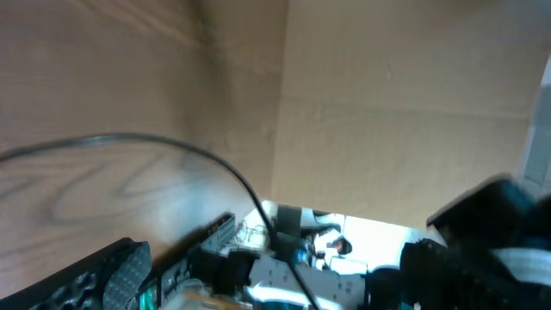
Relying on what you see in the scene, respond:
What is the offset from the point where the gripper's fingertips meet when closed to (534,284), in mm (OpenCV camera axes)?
(121, 27, 35)

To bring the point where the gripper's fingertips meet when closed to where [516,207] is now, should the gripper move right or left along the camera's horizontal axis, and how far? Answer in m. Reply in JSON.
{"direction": "right", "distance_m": 0.137}

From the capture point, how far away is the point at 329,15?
93.5cm

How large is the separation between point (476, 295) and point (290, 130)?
983 millimetres

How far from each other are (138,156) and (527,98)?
102.6cm

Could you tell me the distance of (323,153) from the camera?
101.5 centimetres

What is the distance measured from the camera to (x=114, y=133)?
36.8cm

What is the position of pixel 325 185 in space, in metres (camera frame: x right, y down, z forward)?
(0.175, 0.111, 1.034)

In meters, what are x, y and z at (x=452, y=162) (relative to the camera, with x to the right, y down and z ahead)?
(0.559, 0.022, 0.888)

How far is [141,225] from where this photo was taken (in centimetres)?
44.3

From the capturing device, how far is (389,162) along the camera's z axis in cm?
94.7

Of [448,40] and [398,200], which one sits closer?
[448,40]

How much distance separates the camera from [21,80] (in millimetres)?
260

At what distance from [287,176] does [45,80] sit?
33.61 inches

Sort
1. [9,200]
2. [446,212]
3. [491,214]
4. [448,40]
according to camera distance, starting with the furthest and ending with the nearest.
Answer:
[448,40] > [9,200] > [446,212] > [491,214]

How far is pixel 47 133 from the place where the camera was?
11.34 inches

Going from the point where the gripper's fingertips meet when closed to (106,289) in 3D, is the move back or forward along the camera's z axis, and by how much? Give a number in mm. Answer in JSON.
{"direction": "back", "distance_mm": 25}

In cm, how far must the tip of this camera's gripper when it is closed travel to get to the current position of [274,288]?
41.6

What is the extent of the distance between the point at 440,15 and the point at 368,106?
1.095 feet

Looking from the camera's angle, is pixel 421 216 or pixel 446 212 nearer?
pixel 446 212

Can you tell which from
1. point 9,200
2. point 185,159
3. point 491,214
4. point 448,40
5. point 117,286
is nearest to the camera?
point 117,286

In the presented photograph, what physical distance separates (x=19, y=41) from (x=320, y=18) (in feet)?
2.848

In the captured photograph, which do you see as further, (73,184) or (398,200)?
(398,200)

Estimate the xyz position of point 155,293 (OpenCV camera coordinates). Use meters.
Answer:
(-0.201, 0.227, 0.458)

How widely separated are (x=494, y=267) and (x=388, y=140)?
32.96 inches

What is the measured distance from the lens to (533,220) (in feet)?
0.498

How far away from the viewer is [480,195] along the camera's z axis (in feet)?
0.570
